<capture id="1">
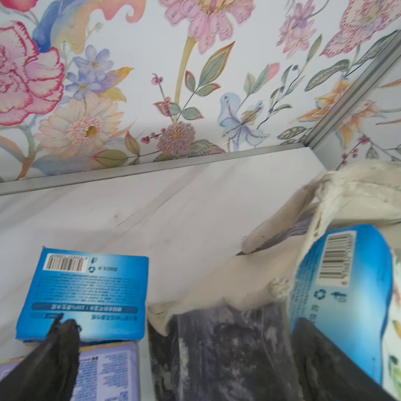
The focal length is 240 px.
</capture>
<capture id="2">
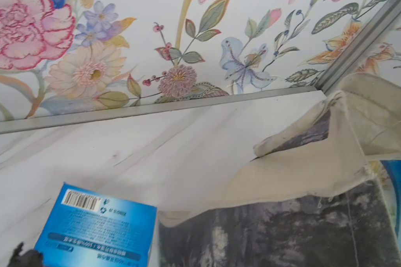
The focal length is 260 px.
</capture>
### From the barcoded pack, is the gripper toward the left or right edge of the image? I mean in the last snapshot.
right

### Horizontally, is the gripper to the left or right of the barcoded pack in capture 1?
right

